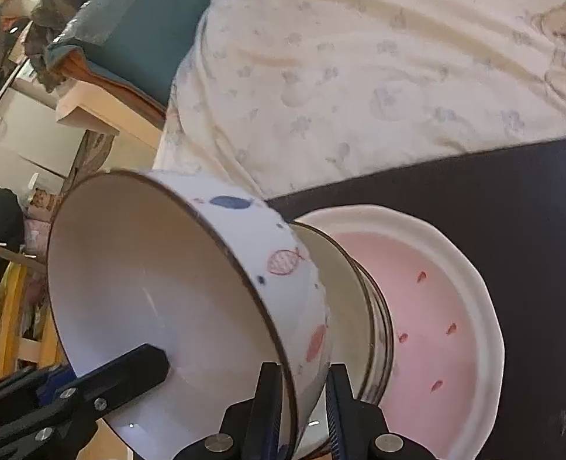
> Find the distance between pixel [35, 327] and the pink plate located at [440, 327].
Approximately 196.3 centimetres.
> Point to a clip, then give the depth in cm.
Not found.
